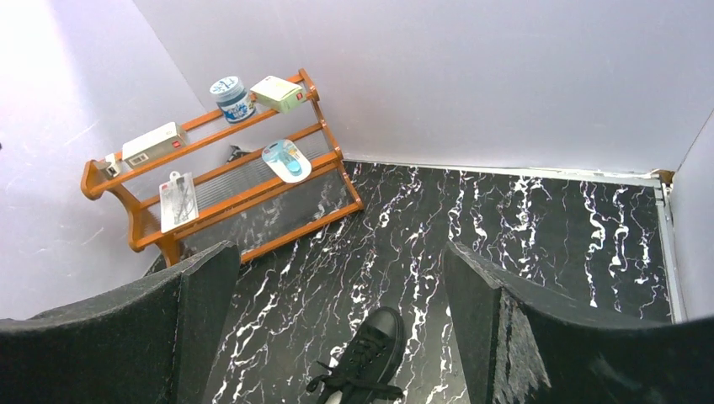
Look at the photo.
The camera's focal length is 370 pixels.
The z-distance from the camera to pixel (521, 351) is 8.0 centimetres.
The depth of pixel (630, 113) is 69.0 centimetres.
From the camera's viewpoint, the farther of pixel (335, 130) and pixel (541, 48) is pixel (335, 130).
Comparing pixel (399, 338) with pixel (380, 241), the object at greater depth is pixel (380, 241).
